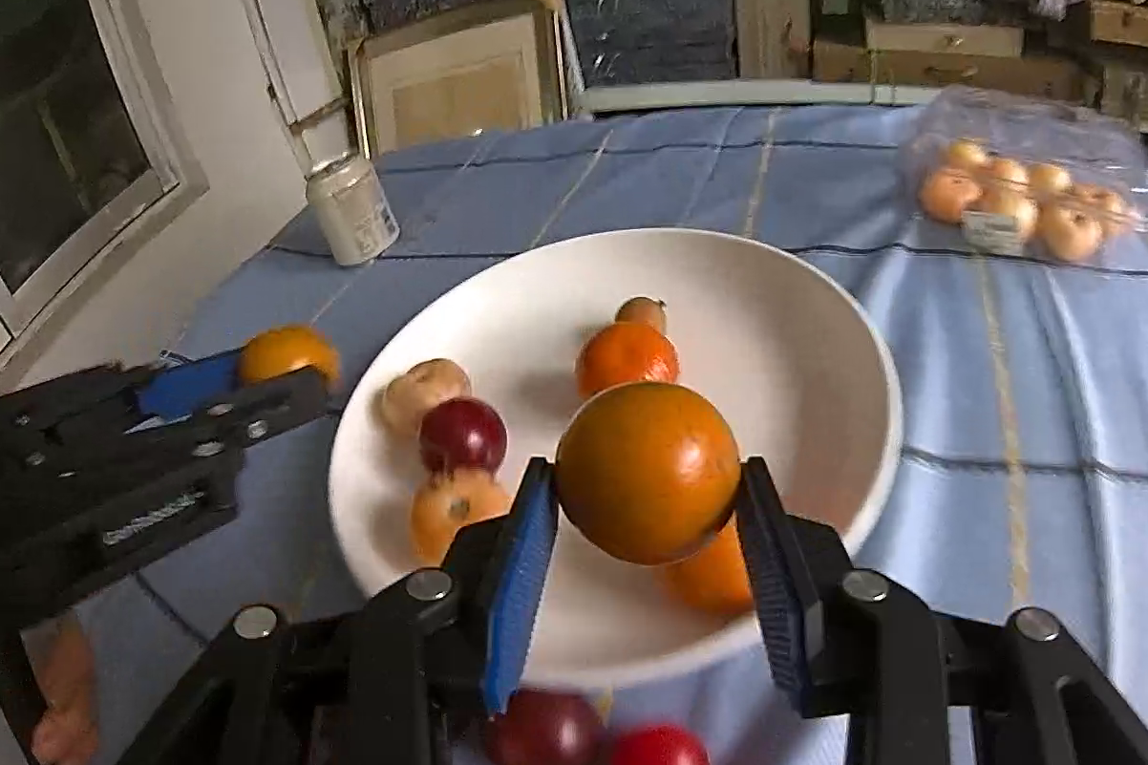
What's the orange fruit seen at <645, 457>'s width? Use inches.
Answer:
About 1.5 inches, judging by the image.
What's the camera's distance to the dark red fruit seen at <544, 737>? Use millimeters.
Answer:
Roughly 148 millimeters from the viewpoint.
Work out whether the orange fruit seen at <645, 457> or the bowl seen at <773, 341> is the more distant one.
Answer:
The bowl is more distant.
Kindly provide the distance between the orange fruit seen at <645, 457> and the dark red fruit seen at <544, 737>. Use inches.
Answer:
The distance is about 4.4 inches.
